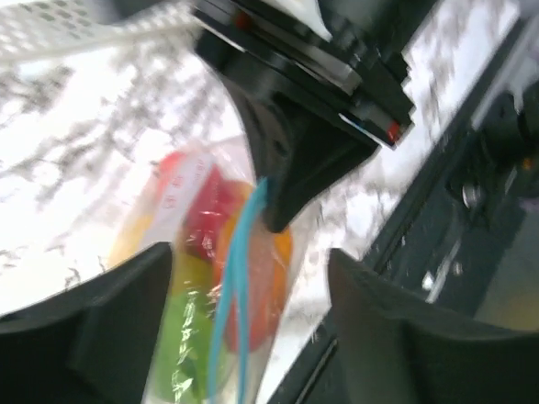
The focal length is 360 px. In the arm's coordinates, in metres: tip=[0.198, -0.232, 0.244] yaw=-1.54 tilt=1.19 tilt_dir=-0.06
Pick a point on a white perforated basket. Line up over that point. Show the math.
White perforated basket: pixel (16, 28)
Where the gripper would land: (206, 296)
Offset right in the picture: about -0.191 m
Offset up in the picture: about 0.235 m
Picture right, in the arm's axes = (cos(yaw), sin(yaw)) = (cos(-1.54), sin(-1.54)) = (0.031, -1.000)
Picture up, in the arm's axes = (-sin(yaw), cos(yaw)) = (1.000, 0.031)
Move = offset right * picture right + offset up * picture up = -0.191 * (0.031, -1.000) + 0.235 * (1.000, 0.031) = (0.229, 0.198) m
Target = tip + move = (0.198, -0.232) + (0.229, 0.198) = (0.427, -0.034) m
Length of the move = sqrt(0.229^2 + 0.198^2) = 0.303 m
Lined up already (within 0.02 m)? 0.303 >= 0.02, so no
